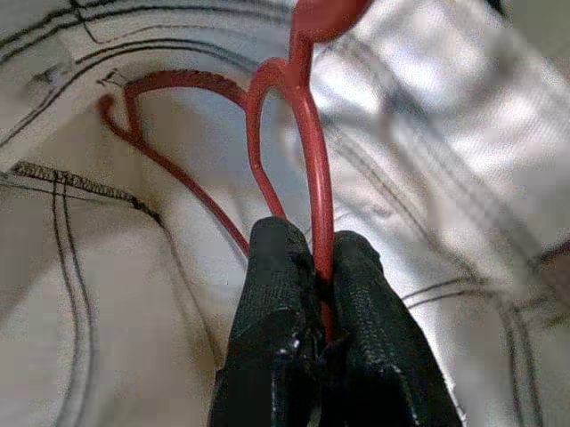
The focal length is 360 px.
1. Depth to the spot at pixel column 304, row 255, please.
Around 7.5 cm
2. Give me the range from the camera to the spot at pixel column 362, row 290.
Around 6.9 cm
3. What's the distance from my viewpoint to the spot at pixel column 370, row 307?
Around 6.6 cm
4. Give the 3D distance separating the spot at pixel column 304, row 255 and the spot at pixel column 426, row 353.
Around 2.9 cm
